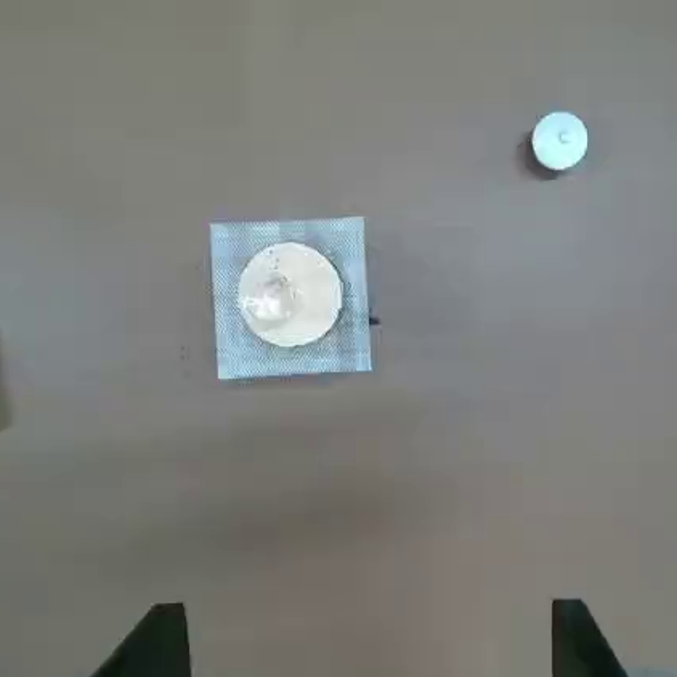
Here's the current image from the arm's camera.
Estimate the distance from the camera to the small white round cap seen at (559, 140). In cm, please. Just the number.
57.4
Can you estimate how wide the small white round cap seen at (559, 140) actually is in cm? Just the number.
5.2
Kindly provide the distance between the small white round cap seen at (559, 140) and the round tan disc seen at (287, 299). In cm, please. Just the number.
29.5
